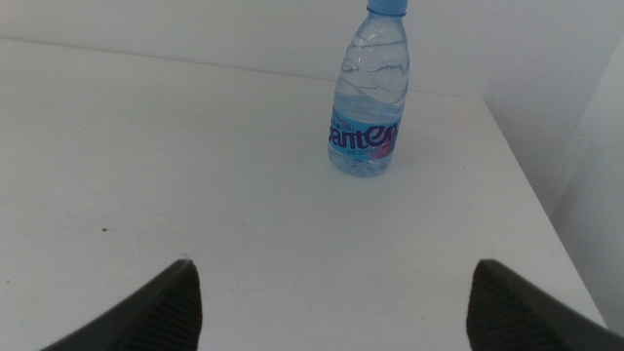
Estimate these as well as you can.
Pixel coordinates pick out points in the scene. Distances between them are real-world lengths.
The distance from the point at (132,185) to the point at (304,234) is fifteen centimetres.
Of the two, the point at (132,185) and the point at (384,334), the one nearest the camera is the point at (384,334).
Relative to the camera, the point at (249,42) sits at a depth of sixty-one centimetres.
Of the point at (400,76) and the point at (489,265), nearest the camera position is the point at (489,265).
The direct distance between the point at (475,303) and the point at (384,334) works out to eighteen centimetres.
